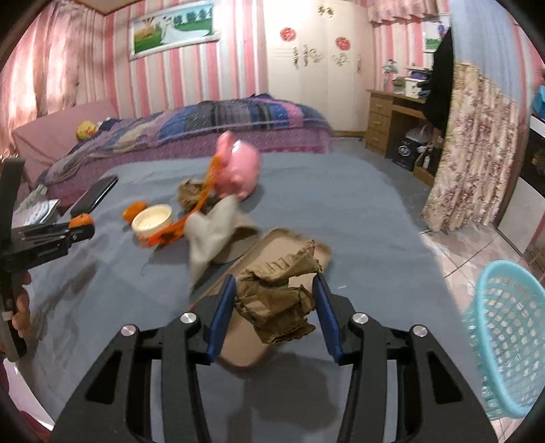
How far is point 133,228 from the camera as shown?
0.792 ft

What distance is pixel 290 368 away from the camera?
0.127 meters

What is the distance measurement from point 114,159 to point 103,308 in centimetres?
119.5

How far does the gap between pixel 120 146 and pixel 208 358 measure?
1.340 m

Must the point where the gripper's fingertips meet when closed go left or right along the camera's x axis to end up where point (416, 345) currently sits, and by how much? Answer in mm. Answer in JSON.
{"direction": "right", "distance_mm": 50}

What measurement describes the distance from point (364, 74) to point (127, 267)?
3.244m

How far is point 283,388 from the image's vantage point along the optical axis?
0.115 metres

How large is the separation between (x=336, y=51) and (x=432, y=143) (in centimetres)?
171.9

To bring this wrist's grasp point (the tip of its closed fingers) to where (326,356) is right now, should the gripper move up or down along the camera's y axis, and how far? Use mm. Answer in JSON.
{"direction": "down", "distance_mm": 64}

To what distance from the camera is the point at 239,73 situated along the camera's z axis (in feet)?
7.853

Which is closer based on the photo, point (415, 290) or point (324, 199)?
point (415, 290)

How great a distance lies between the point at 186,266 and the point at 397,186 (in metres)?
1.674

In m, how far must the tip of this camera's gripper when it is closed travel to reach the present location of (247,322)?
0.057

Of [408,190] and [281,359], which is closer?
[281,359]

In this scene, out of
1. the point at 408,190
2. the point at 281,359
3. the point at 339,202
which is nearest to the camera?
the point at 281,359

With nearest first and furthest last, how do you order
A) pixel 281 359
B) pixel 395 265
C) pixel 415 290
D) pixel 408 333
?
pixel 408 333
pixel 281 359
pixel 415 290
pixel 395 265

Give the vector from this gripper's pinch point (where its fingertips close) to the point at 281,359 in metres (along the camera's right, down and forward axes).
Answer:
(0.006, 0.064, 0.004)

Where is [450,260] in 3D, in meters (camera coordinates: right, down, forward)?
(0.921, 0.189, 0.789)

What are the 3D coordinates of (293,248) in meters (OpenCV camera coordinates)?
(0.022, 0.026, 0.223)

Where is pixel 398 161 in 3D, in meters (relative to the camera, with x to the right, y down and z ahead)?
(1.305, -0.651, 1.828)

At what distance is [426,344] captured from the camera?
0.168 feet

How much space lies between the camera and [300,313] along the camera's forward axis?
0.372 ft

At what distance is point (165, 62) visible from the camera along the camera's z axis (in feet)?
6.508

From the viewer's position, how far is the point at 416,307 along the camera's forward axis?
0.154 meters

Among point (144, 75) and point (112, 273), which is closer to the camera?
point (112, 273)

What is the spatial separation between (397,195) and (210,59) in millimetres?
3085

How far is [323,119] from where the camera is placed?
1135 millimetres
